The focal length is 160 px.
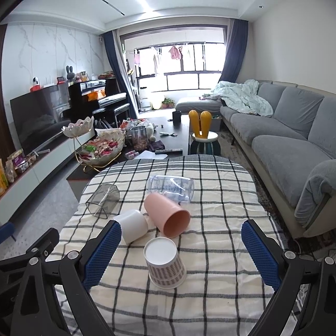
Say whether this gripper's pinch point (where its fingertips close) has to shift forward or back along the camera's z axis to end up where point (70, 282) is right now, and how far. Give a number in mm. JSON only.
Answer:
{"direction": "back", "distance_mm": 77}

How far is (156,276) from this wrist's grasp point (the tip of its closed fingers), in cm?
15.8

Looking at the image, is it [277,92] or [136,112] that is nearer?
[277,92]

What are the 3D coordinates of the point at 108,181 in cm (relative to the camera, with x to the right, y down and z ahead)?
(-22.3, 4.9, 56.0)

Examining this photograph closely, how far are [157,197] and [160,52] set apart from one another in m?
4.664

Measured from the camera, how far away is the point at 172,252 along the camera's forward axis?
0.213 m

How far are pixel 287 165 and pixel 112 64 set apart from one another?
3.702 m

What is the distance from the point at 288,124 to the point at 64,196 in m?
2.393

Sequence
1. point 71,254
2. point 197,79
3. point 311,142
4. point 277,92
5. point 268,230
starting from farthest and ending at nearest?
point 197,79 → point 277,92 → point 311,142 → point 268,230 → point 71,254

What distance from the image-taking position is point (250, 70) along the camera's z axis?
2.539m

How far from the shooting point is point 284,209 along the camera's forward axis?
2.177 feet

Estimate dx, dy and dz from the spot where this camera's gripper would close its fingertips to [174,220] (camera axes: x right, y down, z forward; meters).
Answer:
(0.003, 0.077, 0.231)

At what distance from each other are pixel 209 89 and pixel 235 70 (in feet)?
5.711

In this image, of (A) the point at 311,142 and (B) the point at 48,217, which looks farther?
(B) the point at 48,217

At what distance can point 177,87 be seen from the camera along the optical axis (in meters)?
4.417

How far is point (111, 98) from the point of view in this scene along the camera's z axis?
8.378ft

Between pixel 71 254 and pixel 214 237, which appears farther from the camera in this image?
pixel 214 237

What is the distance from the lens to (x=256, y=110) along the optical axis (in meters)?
1.689

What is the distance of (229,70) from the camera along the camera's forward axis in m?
2.656

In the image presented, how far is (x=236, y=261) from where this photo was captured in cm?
25.8

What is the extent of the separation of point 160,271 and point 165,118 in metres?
1.606

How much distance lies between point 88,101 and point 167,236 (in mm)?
2540

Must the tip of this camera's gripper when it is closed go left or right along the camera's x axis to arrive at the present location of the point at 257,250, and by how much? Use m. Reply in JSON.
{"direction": "right", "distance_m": 0.042}

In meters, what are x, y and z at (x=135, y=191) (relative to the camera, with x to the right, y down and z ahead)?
(-0.105, 0.073, 0.498)

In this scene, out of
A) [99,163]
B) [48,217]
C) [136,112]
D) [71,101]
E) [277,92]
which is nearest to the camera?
[99,163]

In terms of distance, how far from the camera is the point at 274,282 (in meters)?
0.050

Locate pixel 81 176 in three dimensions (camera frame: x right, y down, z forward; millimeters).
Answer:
(-483, 44, 797)
